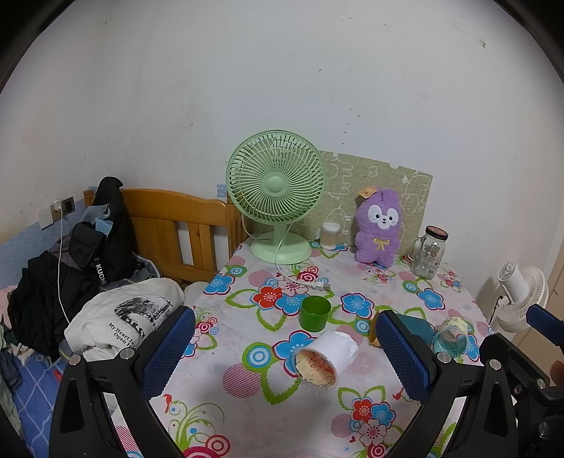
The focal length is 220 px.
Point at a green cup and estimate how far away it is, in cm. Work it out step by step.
Position in the image: (316, 307)
Edge pixels: (308, 331), (319, 296)
Size in the image = √((319 - 308)² + (331 - 296)²) = 37 px
True size ≈ 6.6 cm
Depth = focal length · true size / size in the image = 220 · 6.6 / 37 = 39.2 cm
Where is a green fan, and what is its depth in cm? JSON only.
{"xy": [275, 178], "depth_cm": 42.6}
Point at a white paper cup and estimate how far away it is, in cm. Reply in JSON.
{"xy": [337, 350], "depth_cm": 25.5}
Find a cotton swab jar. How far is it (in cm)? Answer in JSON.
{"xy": [330, 229], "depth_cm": 63.4}
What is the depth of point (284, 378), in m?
0.277
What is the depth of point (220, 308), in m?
0.399
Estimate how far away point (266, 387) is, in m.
0.261
